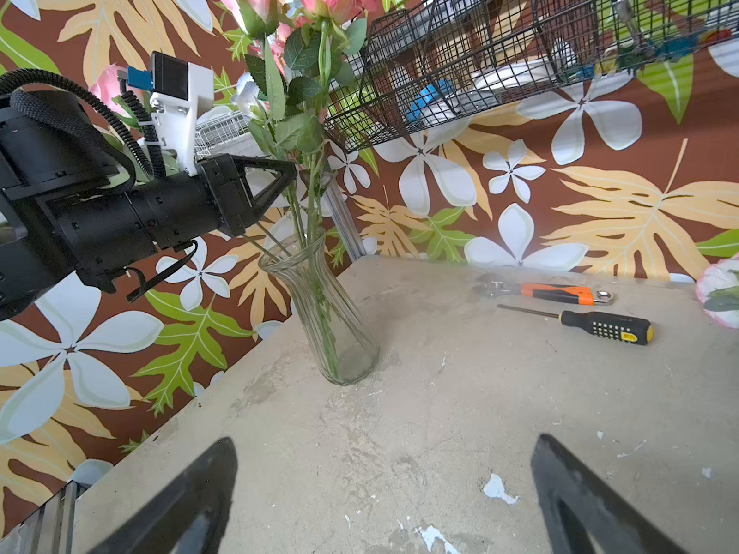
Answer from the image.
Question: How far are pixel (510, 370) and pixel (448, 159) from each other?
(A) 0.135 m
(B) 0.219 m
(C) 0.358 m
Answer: (C) 0.358 m

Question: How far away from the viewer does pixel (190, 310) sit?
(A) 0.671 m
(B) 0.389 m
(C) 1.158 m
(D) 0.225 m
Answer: (A) 0.671 m

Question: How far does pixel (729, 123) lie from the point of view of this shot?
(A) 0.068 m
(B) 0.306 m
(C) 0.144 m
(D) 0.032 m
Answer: (B) 0.306 m

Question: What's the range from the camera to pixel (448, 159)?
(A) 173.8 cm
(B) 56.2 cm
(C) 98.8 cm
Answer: (B) 56.2 cm

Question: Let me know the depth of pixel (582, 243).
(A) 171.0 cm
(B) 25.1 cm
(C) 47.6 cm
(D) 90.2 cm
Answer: (C) 47.6 cm

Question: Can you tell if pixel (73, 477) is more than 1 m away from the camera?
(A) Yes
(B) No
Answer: (B) No

